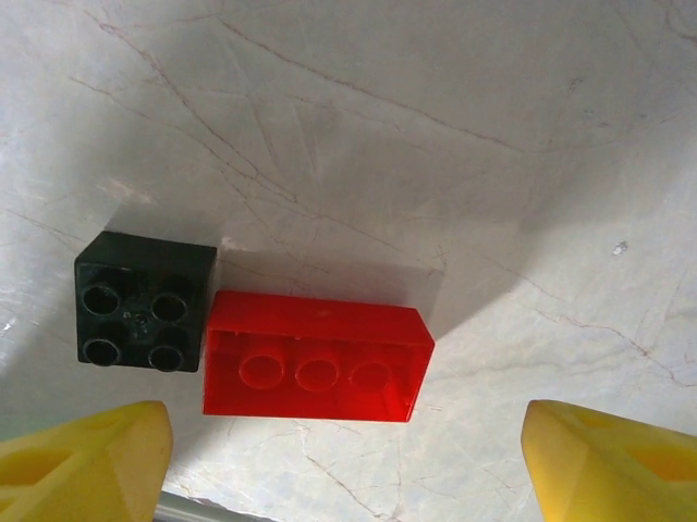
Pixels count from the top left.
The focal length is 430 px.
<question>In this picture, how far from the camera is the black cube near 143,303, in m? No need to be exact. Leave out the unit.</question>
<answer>0.11</answer>
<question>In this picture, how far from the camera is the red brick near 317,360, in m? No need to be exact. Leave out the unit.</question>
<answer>0.12</answer>
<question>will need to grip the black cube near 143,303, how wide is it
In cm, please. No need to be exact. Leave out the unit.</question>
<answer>3</answer>
